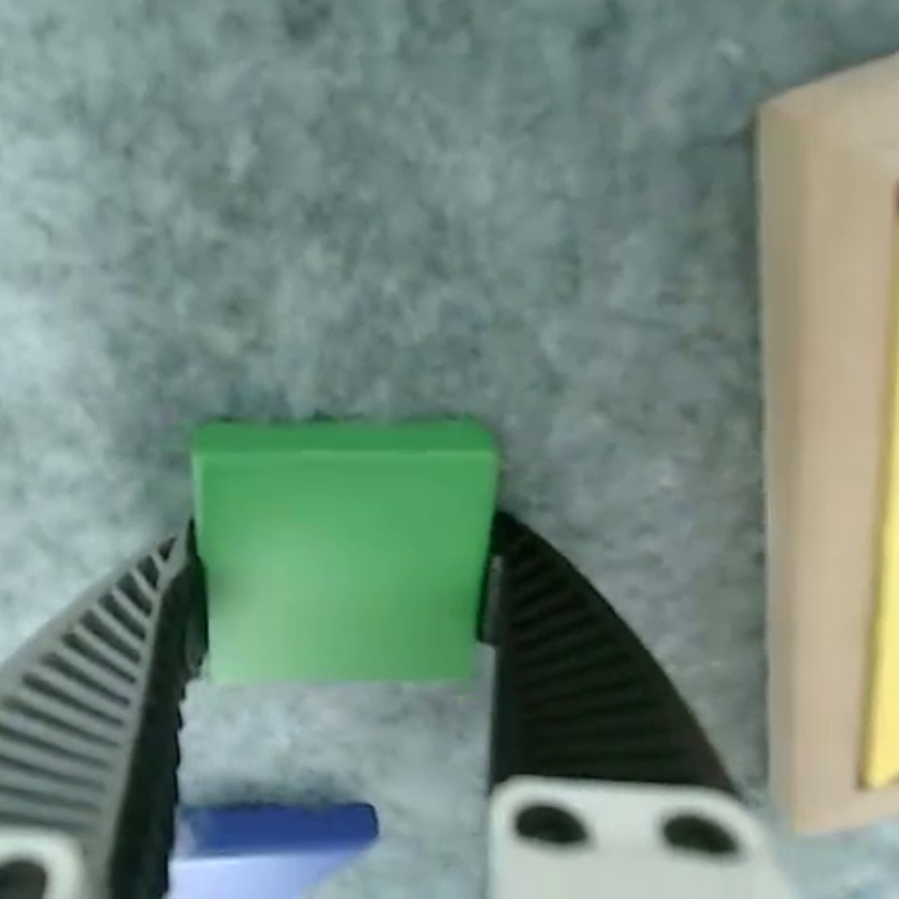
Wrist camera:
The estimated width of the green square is 36 mm.
